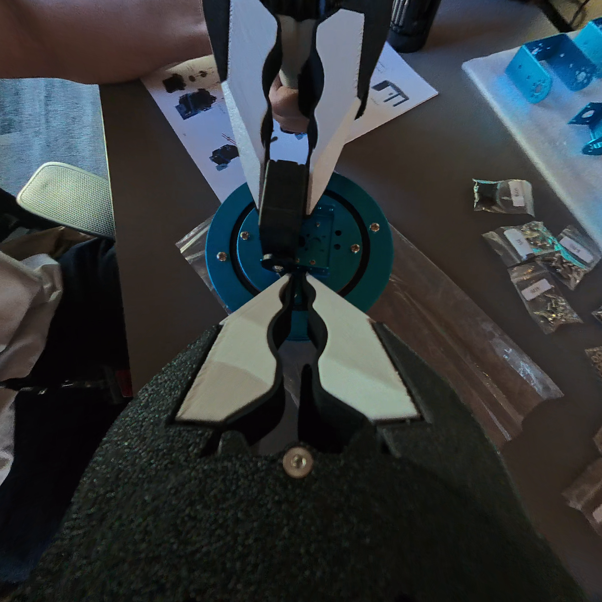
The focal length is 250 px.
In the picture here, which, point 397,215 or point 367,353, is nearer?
point 367,353

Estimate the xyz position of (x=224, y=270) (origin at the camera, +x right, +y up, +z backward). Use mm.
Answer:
(-48, 19, -159)

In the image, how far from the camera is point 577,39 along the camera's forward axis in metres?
0.301

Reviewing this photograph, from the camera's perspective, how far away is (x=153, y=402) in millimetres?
68

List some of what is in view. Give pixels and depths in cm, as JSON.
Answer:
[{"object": "servo", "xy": [282, 215], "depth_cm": 12.0}, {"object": "printed sheet", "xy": [196, 107], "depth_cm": 29.2}]

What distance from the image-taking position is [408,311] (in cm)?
22.7

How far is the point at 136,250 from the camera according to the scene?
0.805ft

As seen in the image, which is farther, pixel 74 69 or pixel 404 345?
pixel 74 69

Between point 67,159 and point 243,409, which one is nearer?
point 243,409

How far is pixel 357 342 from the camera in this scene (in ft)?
0.284

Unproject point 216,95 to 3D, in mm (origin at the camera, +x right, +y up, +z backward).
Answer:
(-99, 240, -296)

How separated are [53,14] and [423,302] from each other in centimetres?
45.2

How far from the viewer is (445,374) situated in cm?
21.1

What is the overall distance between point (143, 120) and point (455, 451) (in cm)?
39.7

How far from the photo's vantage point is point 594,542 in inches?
7.05

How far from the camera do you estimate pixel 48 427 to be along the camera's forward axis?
0.327 metres

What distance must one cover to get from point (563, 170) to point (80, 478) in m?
0.670

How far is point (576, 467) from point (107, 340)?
1.779ft
